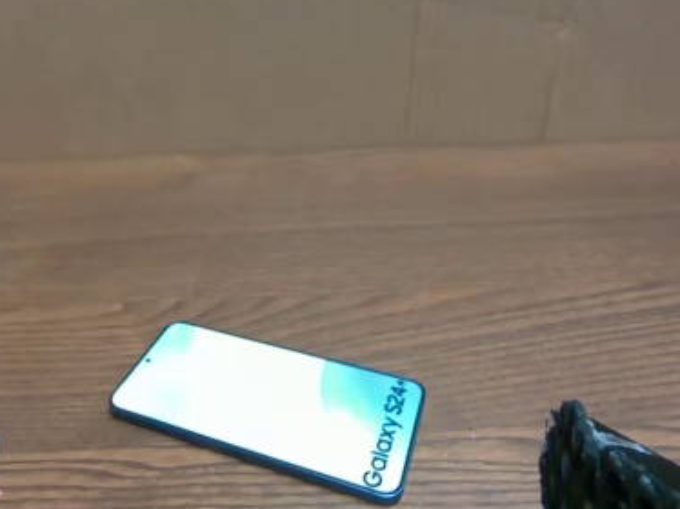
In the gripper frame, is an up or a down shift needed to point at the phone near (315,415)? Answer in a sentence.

You'd move down.

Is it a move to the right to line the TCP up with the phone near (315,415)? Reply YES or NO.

YES.

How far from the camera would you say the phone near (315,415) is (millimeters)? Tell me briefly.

Looks like 299 millimeters.

